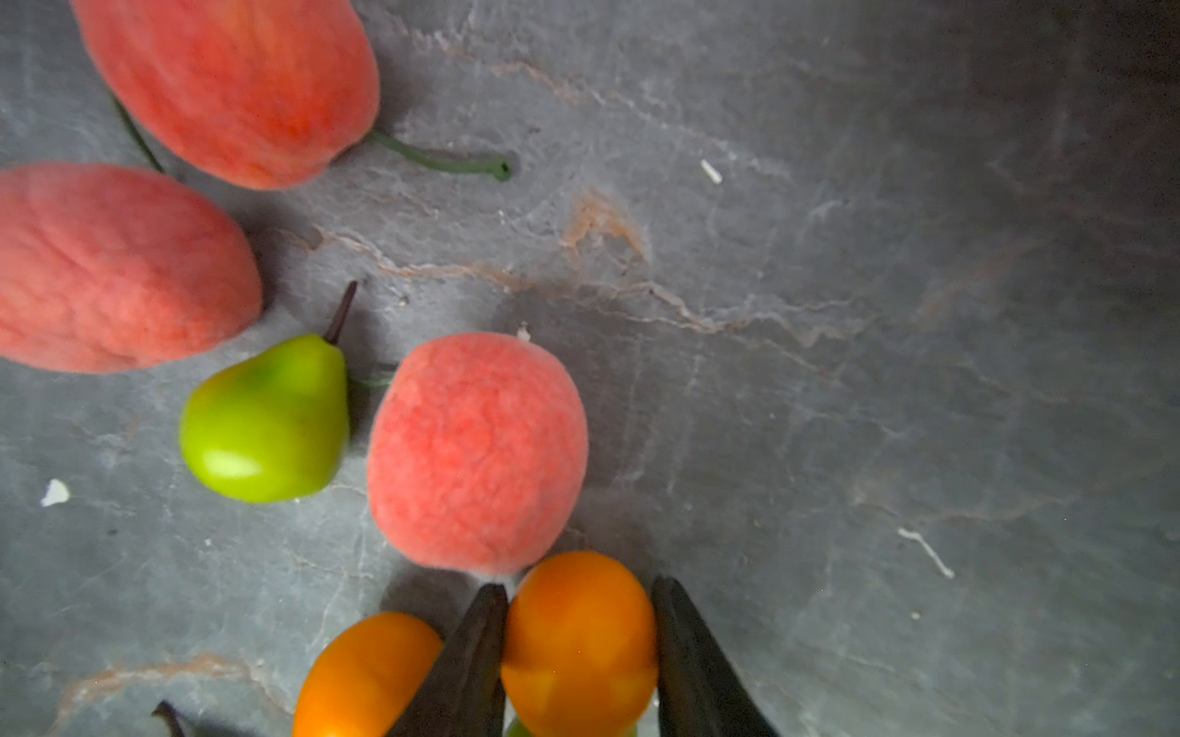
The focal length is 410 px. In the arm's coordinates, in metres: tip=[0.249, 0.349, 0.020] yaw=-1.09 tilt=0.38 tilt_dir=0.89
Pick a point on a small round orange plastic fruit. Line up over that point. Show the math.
Small round orange plastic fruit: pixel (579, 669)
Going straight down, the gripper lands at: (571, 602)
Error right in the picture ≈ 0.005 m
Error up in the picture ≈ 0.003 m
Picture right, in the arm's axes = (cos(yaw), sin(yaw)) = (cos(-1.09), sin(-1.09)) = (0.462, -0.887)
Picture up, in the arm's axes = (-sin(yaw), cos(yaw)) = (0.887, 0.462)
Move = error right × picture right + error up × picture up = 0.005 × (0.462, -0.887) + 0.003 × (0.887, 0.462) = (0.005, -0.003) m
Target = tip + move = (0.249, 0.349) + (0.005, -0.003) = (0.254, 0.346) m
Distance to move = √(0.005² + (-0.003)²) = 0.006 m
Lined up to begin with (within 0.02 m)? 0.006 < 0.02, so yes
